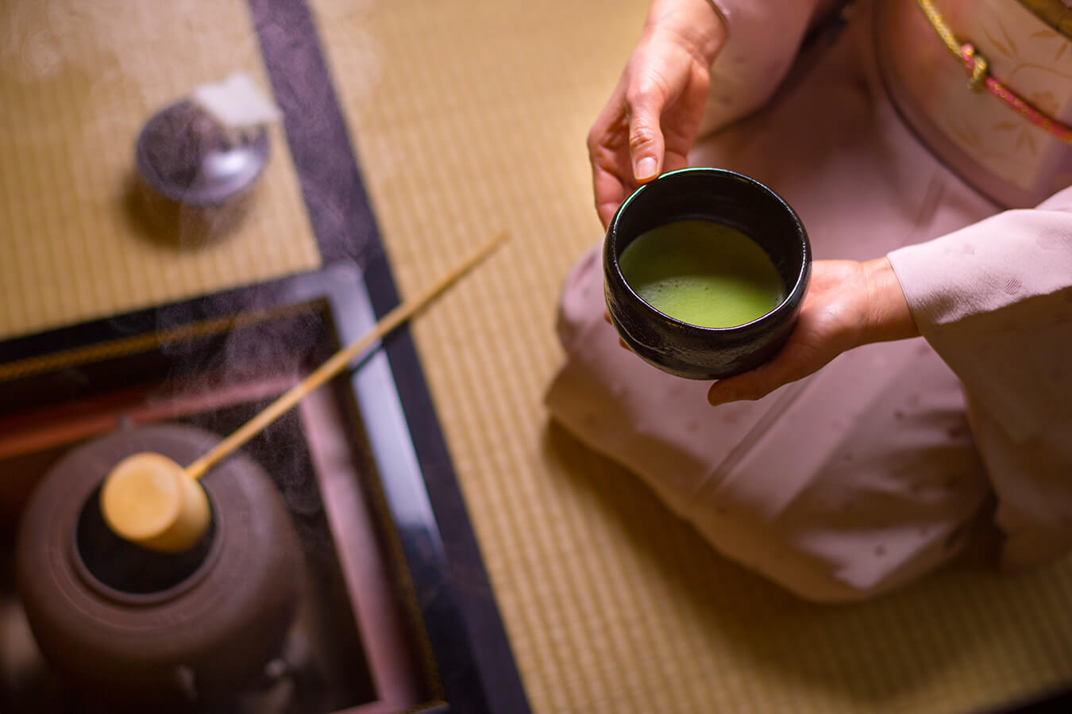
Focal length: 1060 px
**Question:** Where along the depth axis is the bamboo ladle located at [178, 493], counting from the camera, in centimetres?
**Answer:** 65.3 centimetres

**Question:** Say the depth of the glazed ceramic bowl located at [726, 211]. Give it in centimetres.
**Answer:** 54.3 centimetres

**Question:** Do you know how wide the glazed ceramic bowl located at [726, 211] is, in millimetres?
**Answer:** 102 millimetres

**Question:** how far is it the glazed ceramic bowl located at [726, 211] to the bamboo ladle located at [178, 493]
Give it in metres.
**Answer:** 0.370 metres

